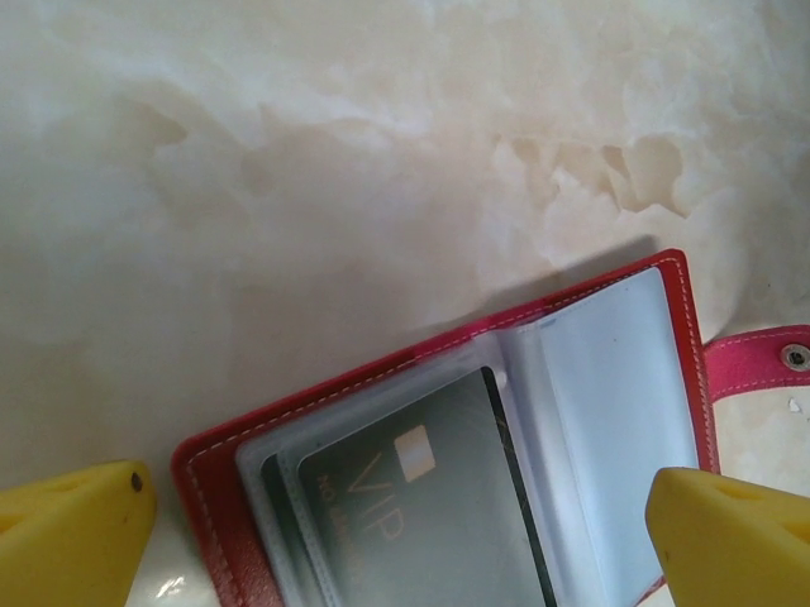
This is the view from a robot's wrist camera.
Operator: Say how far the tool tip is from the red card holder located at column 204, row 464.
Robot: 0.039 meters
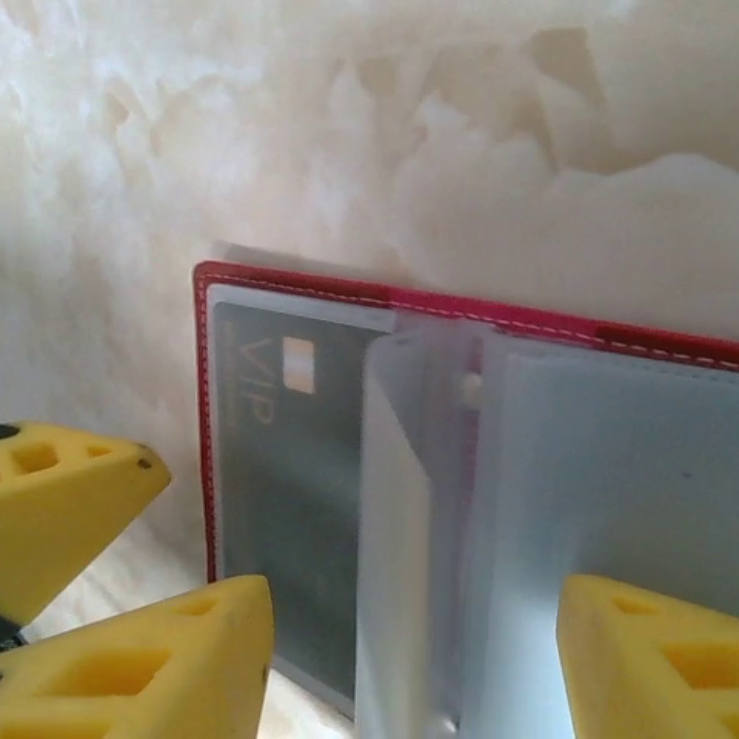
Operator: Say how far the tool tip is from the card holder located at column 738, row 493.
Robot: 0.050 meters
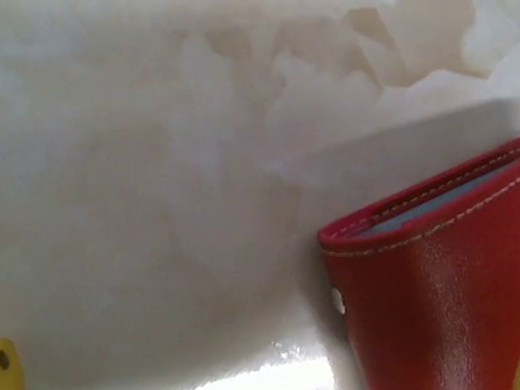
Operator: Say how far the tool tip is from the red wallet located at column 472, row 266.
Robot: 0.050 meters
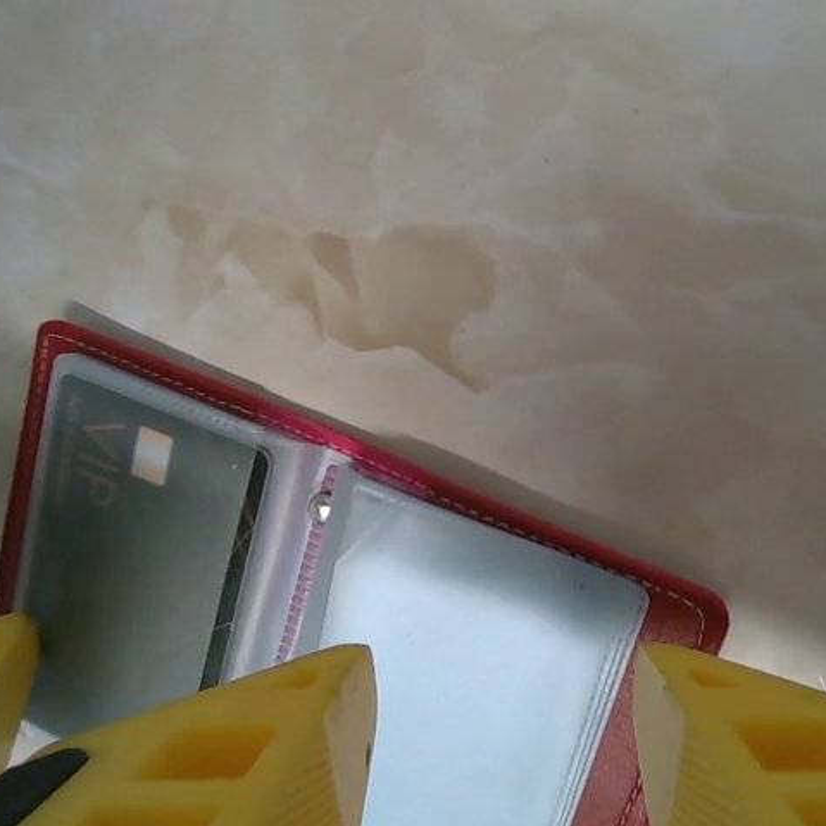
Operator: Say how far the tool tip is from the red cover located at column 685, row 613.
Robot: 0.042 meters
